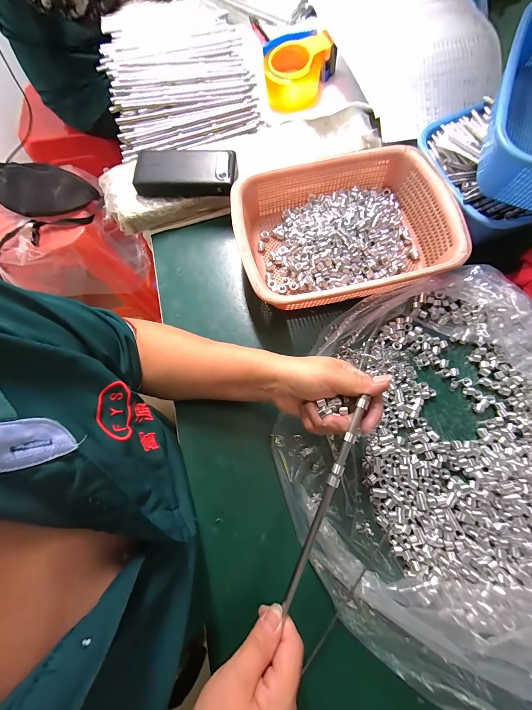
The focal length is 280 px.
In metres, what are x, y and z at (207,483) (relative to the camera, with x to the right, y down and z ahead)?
(-0.072, 0.159, 0.351)

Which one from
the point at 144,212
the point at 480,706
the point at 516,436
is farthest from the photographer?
the point at 144,212

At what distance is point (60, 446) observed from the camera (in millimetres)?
154

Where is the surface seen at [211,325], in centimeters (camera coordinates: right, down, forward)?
(-8.2, -4.4, 42.1)

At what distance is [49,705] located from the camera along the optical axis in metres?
0.13

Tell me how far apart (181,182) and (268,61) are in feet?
0.99

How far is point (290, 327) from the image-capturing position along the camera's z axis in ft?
1.39

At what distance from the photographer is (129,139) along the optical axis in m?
0.47

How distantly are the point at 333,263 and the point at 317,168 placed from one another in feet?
0.47

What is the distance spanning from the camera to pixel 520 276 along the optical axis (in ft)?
1.22

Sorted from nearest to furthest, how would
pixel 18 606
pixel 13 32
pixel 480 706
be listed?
pixel 18 606 < pixel 480 706 < pixel 13 32

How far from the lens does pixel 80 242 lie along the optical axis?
789mm

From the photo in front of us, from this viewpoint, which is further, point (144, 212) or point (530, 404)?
point (144, 212)

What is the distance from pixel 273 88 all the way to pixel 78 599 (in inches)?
28.77

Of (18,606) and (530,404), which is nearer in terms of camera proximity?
(18,606)

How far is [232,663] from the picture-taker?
0.767 ft

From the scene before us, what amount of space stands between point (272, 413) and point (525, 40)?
566 mm

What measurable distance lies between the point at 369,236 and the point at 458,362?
21.8 cm

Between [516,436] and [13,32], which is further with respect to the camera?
[13,32]

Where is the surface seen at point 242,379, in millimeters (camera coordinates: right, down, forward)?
(-26, 27, 317)

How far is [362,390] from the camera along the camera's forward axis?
280 mm

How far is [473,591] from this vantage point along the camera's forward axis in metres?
0.30

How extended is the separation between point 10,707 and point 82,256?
0.93 m
